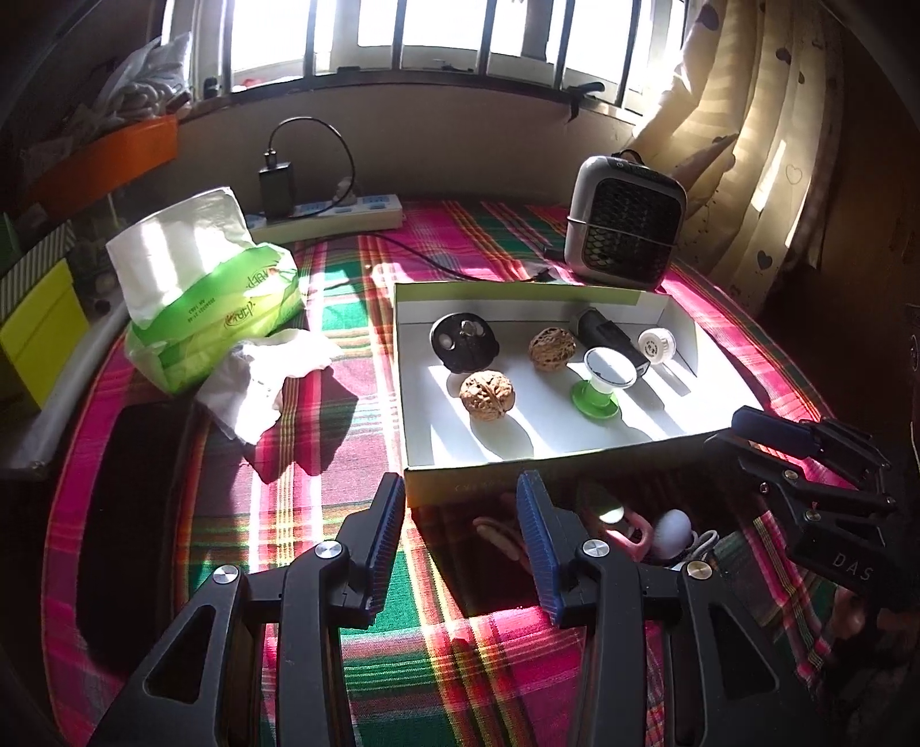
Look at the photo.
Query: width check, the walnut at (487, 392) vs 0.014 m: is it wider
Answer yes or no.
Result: Yes
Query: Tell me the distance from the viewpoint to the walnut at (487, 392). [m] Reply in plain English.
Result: That's 0.184 m.
